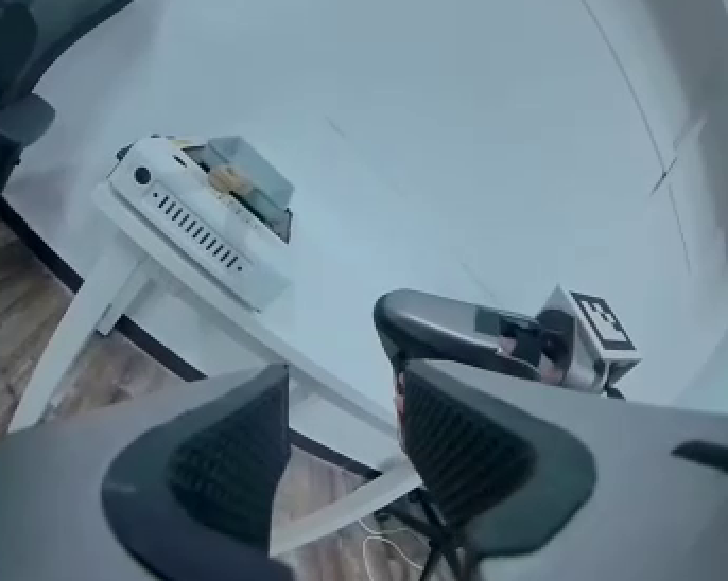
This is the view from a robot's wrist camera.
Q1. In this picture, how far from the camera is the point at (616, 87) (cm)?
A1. 100.9cm.

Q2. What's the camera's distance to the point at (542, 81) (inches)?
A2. 37.1in.

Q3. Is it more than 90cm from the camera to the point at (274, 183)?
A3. No.

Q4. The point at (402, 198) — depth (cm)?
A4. 103.6cm.

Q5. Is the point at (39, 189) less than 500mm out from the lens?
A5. No.

